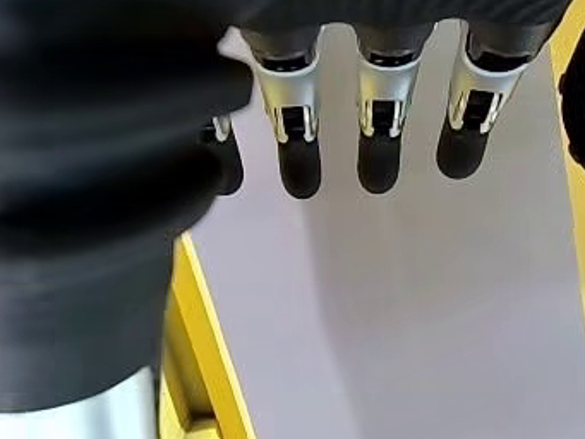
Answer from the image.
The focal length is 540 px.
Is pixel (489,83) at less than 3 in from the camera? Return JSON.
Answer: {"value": false}
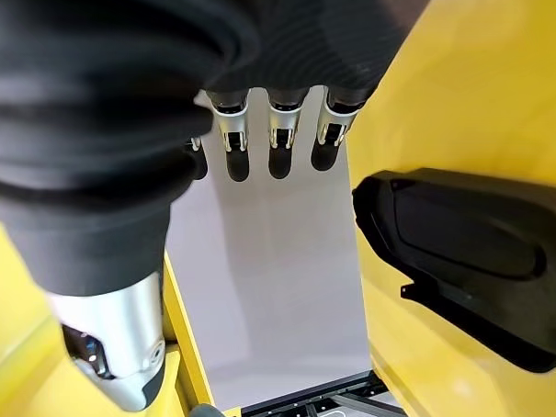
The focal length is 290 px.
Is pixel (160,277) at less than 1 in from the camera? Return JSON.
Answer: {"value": false}
